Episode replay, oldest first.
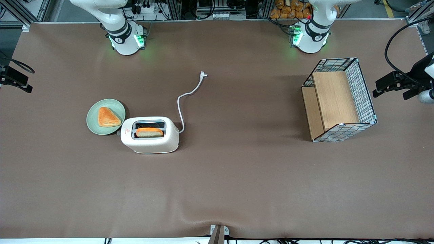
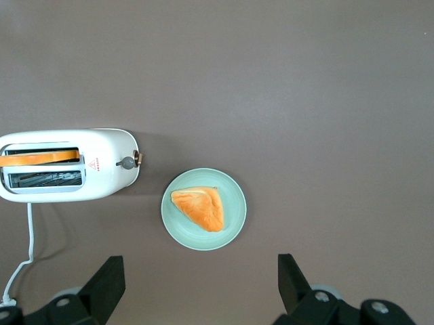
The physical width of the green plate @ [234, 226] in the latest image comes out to 7.9 inches.
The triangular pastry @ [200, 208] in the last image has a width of 3.6 inches.
